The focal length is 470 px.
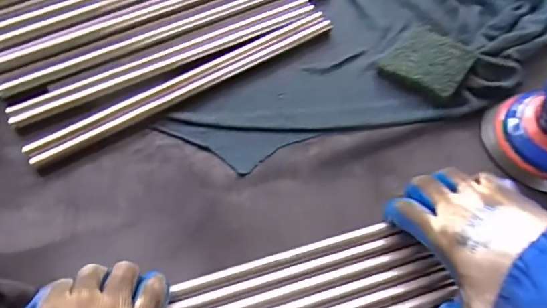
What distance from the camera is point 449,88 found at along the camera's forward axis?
484mm

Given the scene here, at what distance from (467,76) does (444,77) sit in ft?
0.099

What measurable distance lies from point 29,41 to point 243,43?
229mm

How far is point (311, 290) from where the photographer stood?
399 mm

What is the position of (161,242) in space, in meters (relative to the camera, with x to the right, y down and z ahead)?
(-0.100, 0.079, 0.417)

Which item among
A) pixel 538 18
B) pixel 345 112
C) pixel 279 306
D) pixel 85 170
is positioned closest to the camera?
pixel 279 306

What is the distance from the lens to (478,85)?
1.625ft

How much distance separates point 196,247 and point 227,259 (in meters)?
0.030

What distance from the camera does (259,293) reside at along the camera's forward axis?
400 millimetres

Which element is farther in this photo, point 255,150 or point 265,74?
point 265,74

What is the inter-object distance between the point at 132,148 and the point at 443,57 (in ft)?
1.112

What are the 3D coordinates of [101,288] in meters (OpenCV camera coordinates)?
(-0.123, 0.096, 0.335)

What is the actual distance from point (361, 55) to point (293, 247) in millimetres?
242

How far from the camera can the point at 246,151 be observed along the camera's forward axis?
18.39 inches

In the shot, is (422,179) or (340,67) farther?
(340,67)

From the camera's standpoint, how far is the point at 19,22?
0.504 meters

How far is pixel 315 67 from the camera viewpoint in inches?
20.75

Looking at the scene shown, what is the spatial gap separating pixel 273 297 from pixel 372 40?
31.7cm

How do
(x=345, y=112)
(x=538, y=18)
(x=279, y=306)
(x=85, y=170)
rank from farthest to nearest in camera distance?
1. (x=538, y=18)
2. (x=345, y=112)
3. (x=85, y=170)
4. (x=279, y=306)

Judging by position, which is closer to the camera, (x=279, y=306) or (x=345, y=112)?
(x=279, y=306)

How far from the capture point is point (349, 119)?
49.4cm

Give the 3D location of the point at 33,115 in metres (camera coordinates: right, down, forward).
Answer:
(-0.242, -0.039, 0.471)

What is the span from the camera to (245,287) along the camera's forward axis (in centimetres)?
40.2
